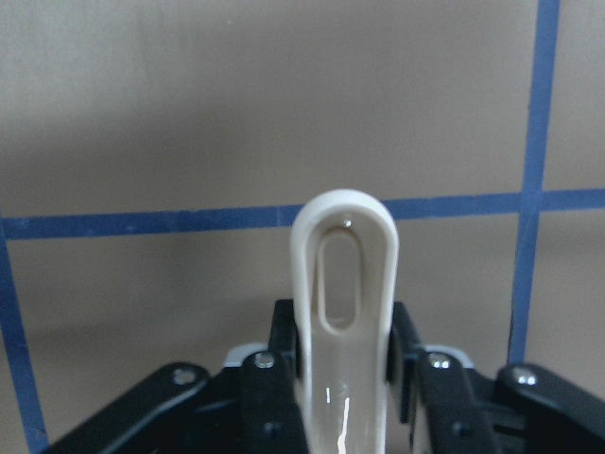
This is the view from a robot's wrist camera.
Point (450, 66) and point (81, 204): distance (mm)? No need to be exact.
171 millimeters
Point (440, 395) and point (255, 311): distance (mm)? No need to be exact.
123 millimeters
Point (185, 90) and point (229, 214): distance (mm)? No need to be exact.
55 millimeters
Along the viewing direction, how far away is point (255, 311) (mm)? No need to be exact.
204 millimeters
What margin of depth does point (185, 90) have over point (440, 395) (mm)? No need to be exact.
90 millimeters
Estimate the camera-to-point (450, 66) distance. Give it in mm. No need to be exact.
190 millimeters
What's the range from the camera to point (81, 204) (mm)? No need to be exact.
189 millimeters
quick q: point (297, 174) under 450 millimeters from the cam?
Yes
